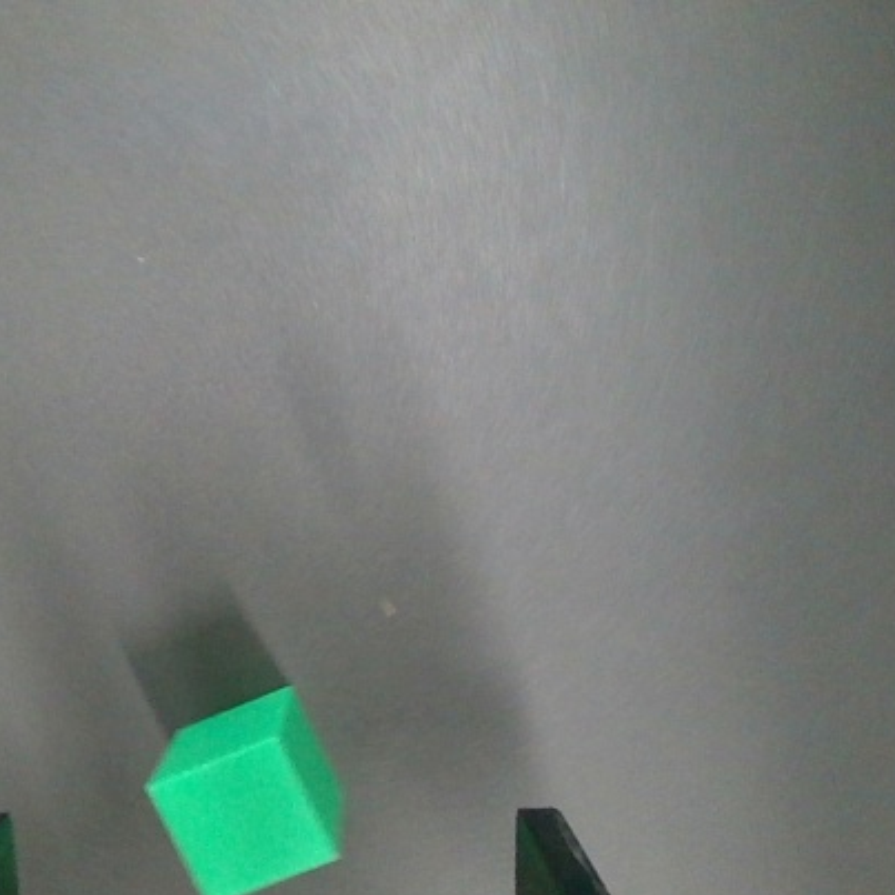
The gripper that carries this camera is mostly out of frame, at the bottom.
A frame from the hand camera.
Estimate how far the green cube sits to the left or right of the gripper tips. [inches] Reply in plain English. Just about 0.3 inches to the left.
If the gripper moves 1 inch in the direction it points, is it still short of the green cube, or not? Return a boolean. True
